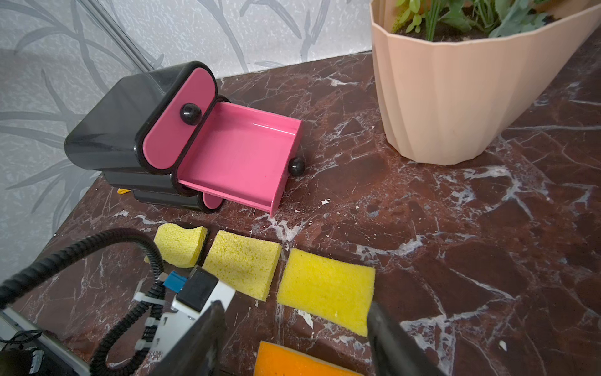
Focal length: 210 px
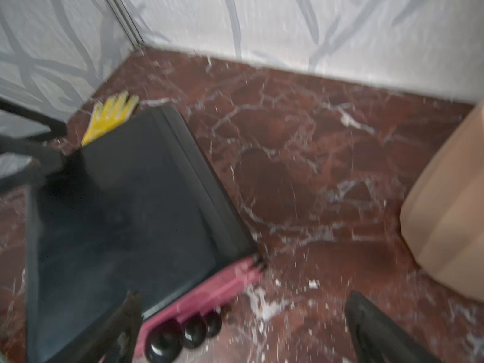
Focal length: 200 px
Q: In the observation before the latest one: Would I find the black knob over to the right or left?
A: left
